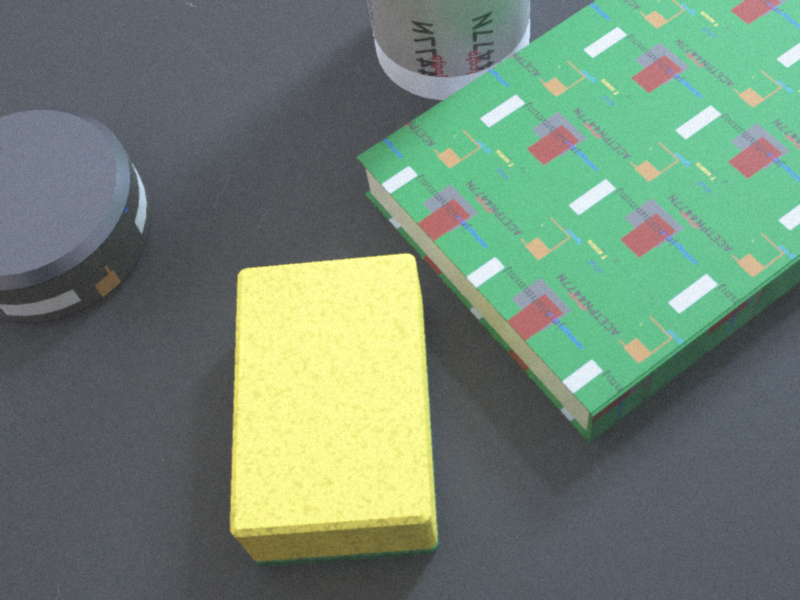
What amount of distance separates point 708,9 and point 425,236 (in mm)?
150

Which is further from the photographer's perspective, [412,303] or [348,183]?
[348,183]

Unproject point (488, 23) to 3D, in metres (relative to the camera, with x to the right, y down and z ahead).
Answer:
(0.035, -0.109, 0.425)

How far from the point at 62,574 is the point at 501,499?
0.16 meters

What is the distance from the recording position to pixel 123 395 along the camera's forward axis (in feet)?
1.34

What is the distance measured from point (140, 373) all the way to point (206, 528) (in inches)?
2.71

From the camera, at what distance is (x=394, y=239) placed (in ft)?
1.41

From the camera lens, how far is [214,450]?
0.40 m

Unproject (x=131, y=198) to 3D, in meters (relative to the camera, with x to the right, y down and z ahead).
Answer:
(-0.104, -0.039, 0.419)

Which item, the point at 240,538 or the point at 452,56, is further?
the point at 452,56

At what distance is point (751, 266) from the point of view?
379mm

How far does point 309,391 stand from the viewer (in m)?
0.36

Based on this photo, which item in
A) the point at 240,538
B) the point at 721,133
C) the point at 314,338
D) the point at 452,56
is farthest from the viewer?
the point at 452,56

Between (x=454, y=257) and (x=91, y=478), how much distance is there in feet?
0.51

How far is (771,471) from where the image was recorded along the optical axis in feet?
1.22

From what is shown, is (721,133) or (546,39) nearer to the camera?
(721,133)

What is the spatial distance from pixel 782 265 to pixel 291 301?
17.2 centimetres

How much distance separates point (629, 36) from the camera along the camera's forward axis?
1.423ft

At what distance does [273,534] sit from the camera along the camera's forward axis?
0.34 m

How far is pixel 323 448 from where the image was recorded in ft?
1.15

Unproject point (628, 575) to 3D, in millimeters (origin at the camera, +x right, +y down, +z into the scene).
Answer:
(76, 92, 359)

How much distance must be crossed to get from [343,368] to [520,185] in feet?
0.33

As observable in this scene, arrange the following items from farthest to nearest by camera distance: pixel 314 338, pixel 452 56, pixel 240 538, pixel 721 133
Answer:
pixel 452 56 → pixel 721 133 → pixel 314 338 → pixel 240 538
